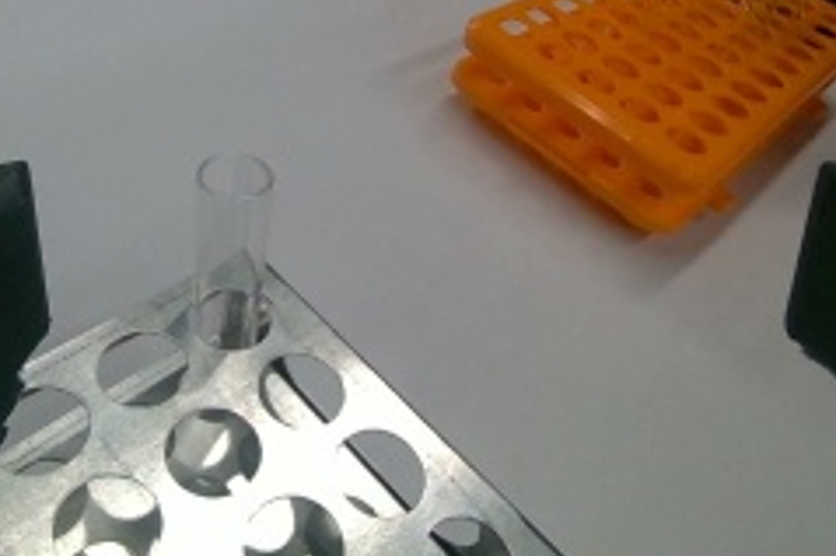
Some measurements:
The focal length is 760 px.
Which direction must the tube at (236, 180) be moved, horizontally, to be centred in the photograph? right
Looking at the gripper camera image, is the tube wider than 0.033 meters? nope
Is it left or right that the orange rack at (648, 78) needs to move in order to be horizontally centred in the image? left
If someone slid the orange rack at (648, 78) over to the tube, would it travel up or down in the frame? down
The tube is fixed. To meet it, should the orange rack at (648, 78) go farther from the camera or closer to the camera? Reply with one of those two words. closer
